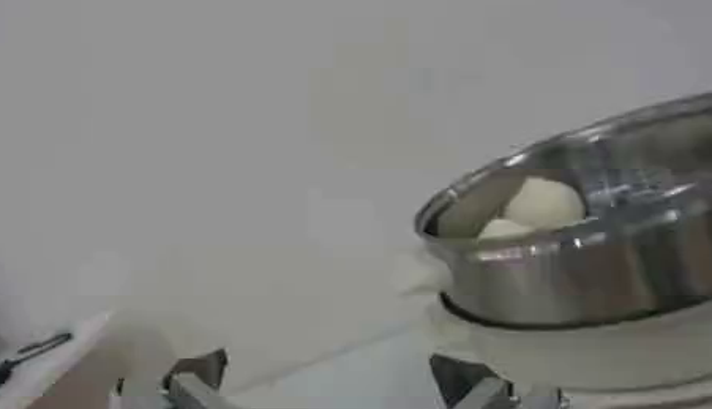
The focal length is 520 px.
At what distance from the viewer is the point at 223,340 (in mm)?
805

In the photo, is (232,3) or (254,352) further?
(254,352)

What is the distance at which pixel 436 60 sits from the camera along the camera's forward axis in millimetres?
724

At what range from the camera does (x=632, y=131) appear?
0.547 meters

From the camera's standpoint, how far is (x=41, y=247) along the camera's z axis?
2.532 ft

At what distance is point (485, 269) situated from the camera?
37.7 centimetres

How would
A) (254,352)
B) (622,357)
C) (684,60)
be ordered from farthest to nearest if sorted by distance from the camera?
(254,352)
(684,60)
(622,357)

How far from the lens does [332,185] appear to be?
2.491 ft

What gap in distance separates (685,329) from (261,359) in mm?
618

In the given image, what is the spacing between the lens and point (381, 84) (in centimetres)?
73.1

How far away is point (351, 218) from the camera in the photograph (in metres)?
0.769

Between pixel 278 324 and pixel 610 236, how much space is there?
0.573 m

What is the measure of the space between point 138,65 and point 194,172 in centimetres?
17.1

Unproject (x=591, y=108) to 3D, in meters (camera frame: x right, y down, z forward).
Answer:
(0.306, -0.125, 0.724)

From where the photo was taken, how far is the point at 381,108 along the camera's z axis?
0.737 metres

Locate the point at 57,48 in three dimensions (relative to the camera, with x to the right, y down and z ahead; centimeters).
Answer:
(-43.1, -22.6, 72.2)

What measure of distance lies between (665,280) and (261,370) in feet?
2.078

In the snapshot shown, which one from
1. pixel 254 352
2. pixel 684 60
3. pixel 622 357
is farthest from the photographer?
pixel 254 352

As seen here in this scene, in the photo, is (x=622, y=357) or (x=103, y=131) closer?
(x=622, y=357)

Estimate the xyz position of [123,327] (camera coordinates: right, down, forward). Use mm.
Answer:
(-375, 198, 798)

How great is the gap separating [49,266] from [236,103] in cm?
39.8

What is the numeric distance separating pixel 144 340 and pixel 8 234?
0.890ft

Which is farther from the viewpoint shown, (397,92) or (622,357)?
(397,92)
